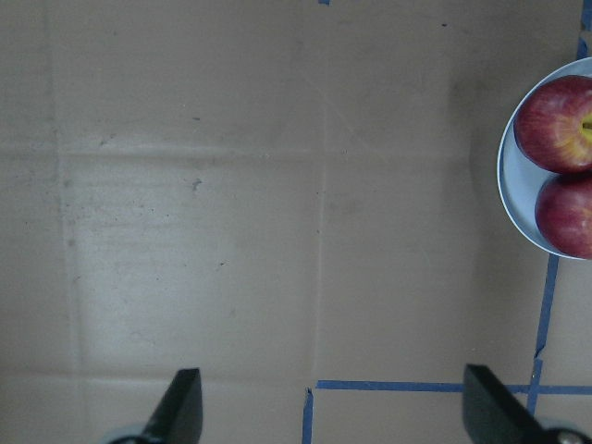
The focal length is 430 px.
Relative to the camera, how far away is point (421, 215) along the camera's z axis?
0.409 m

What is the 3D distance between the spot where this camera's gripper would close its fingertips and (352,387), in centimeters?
30.9

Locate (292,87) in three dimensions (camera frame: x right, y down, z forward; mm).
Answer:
(-4, -123, 387)

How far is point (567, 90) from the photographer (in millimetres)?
329

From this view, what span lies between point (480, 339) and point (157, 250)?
1.097 feet

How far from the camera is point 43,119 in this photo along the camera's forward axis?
0.393 metres

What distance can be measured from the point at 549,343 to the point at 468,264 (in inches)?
4.84

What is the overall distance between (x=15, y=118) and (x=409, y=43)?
1.194 feet

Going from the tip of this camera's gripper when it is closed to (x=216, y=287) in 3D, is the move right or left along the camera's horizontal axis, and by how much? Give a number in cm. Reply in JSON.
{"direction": "left", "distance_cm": 9.1}

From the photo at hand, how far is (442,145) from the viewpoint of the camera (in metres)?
0.396

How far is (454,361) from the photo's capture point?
43.9 centimetres

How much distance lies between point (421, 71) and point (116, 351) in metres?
0.402

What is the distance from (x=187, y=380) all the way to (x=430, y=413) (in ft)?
1.282

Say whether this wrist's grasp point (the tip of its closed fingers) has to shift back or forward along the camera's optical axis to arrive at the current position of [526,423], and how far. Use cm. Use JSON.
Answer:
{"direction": "back", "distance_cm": 5.0}

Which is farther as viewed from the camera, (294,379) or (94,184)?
(294,379)

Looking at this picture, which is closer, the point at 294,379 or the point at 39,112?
the point at 39,112

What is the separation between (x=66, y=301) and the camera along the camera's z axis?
42.6 centimetres

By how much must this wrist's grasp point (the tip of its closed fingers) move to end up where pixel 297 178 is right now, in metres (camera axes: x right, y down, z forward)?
(-0.012, -0.100, 0.242)

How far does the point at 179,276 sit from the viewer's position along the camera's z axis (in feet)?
1.384

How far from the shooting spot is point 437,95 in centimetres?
38.8

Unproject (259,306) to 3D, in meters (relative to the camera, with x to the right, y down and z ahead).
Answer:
(-0.038, 0.083, 0.428)

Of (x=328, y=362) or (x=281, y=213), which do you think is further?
(x=328, y=362)

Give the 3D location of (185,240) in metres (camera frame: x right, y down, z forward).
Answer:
(-0.108, 0.017, 0.415)

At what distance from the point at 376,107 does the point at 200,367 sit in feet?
1.019

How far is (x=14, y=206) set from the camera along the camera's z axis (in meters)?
0.408
